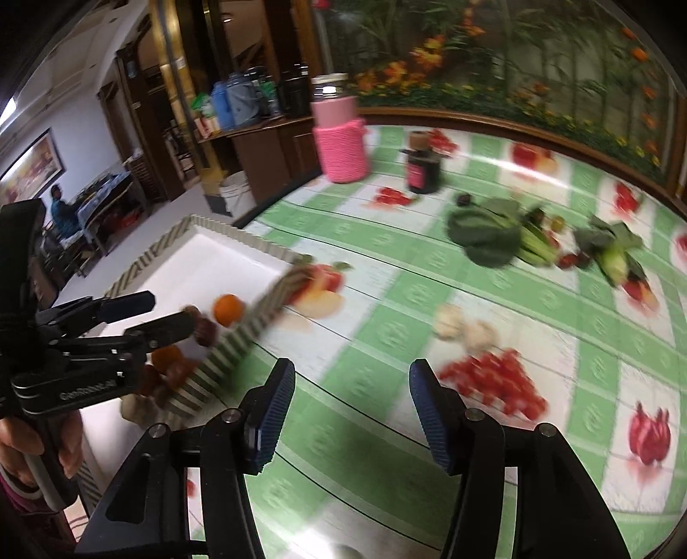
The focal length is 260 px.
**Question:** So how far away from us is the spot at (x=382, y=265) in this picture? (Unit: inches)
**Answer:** 10.7 inches.

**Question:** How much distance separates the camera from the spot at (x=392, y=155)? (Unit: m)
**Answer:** 0.470 meters.

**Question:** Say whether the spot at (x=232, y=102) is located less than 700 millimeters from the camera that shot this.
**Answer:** Nope.

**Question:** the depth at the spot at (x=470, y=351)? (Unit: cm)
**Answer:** 19.2 centimeters.

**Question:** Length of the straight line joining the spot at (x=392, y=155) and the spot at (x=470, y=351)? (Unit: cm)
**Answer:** 42.8 centimeters.

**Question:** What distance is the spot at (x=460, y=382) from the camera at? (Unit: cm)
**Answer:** 17.7 centimeters.

